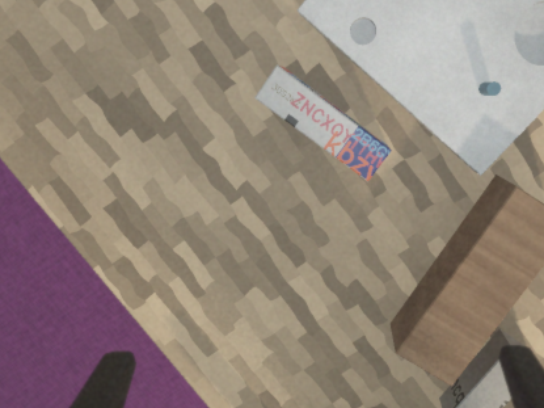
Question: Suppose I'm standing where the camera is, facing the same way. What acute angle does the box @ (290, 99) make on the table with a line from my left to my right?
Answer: About 35°.

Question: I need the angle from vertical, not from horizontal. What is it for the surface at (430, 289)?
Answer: About 0°.

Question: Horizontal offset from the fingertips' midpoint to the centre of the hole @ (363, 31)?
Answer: About 8.3 cm.

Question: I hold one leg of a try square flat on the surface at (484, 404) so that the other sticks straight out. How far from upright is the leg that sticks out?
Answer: About 0°.

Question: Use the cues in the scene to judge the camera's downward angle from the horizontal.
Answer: About 76°.

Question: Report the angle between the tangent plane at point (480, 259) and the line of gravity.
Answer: About 90°.

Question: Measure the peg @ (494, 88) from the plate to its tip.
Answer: About 1.8 cm.

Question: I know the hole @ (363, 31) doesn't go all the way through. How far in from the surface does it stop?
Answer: About 0.7 cm.

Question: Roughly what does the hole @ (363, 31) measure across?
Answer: About 1.5 cm.

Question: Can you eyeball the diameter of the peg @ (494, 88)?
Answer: About 0.7 cm.

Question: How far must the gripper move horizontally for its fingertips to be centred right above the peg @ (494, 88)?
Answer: About 9.7 cm.

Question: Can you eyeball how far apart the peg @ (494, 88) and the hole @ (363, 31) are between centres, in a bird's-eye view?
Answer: About 7.6 cm.

